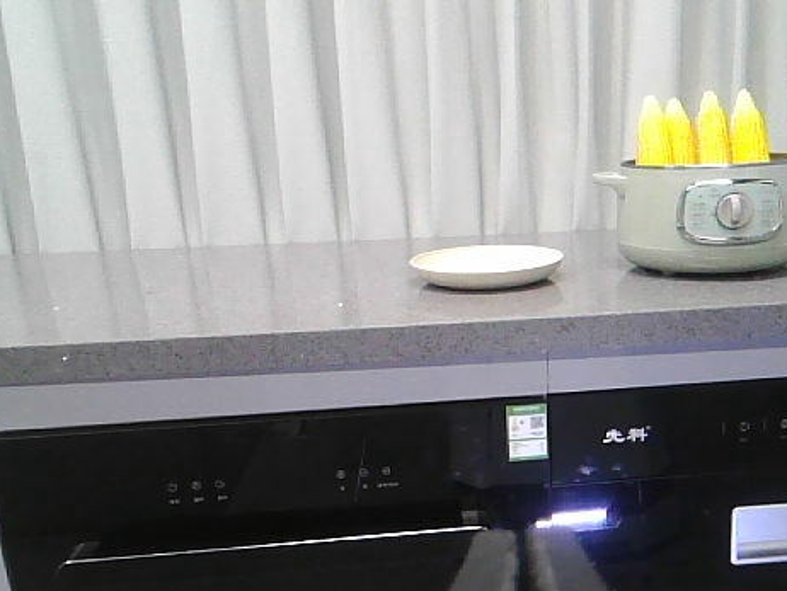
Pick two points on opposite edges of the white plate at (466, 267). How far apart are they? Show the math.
Real span ≈ 17.4 cm
Endpoints: (413, 267), (556, 267)
Apparent span = 556 - 413 = 143 px
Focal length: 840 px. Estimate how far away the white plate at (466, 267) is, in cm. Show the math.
Depth = focal length * real span / apparent span = 840 * 17.4 / 143 = 102.2 cm
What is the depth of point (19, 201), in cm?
140.4
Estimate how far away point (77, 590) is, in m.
0.910
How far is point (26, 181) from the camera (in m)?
1.395
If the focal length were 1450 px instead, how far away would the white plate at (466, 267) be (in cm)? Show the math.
Depth = focal length * real span / apparent span = 1450 * 17.4 / 143 = 176.4 cm
